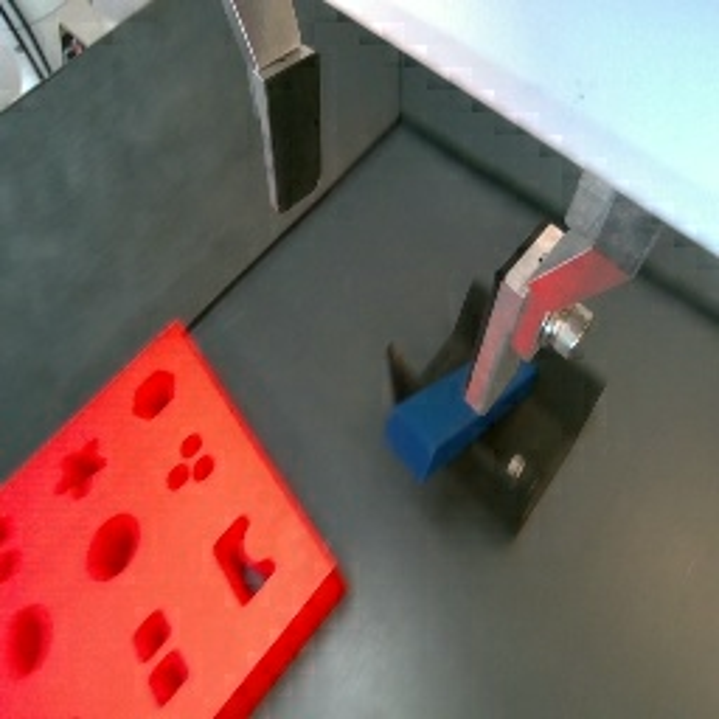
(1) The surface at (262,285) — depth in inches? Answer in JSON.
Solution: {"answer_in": 18.4}
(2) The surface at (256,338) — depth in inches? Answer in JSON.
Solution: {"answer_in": 17.3}
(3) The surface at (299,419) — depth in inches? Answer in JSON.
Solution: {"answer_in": 15.5}
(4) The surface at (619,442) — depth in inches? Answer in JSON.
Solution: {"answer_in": 13.3}
